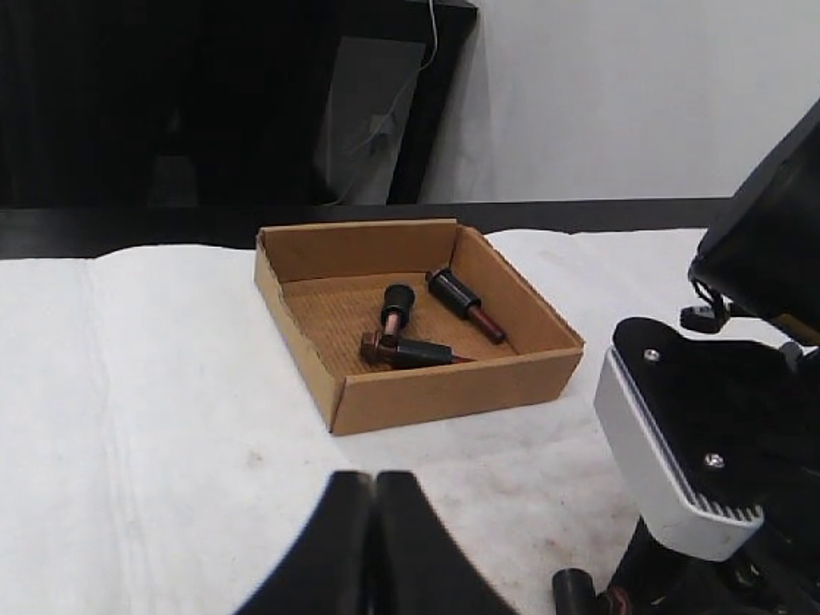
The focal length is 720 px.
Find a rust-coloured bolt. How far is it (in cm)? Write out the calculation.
Position in the image: (454, 294)
Opposite edges: (431, 271), (501, 341)
Size in pixels = √((501 − 431)² + (341 − 271)²) = 99 px
True size ≈ 7.1 cm
Distance = focal length × true size ÷ size in pixels = 720 × 7.1 ÷ 99 = 51.6 cm
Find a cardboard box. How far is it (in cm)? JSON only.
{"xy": [323, 278], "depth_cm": 50.2}
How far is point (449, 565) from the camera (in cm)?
8.6
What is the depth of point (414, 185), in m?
1.86
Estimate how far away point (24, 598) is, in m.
0.28
